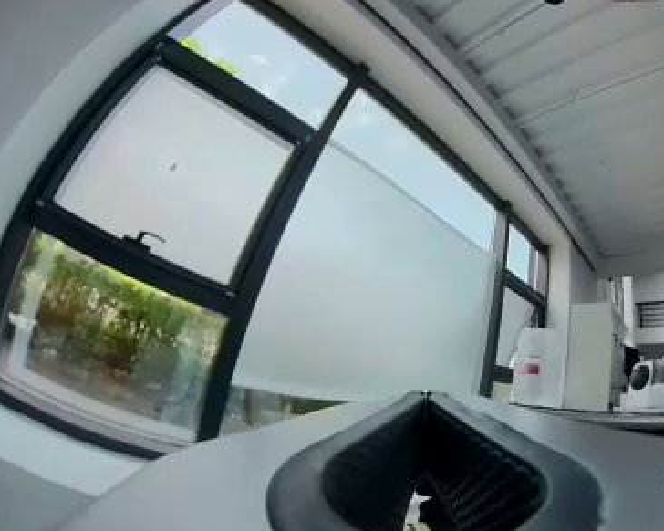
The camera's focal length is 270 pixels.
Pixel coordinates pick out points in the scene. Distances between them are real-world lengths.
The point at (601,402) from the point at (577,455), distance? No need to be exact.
Approximately 266 cm
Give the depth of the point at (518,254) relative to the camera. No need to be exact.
Approximately 228 cm
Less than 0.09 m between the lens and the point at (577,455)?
Yes
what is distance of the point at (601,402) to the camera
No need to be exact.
Approximately 139 cm
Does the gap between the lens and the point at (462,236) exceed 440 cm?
No
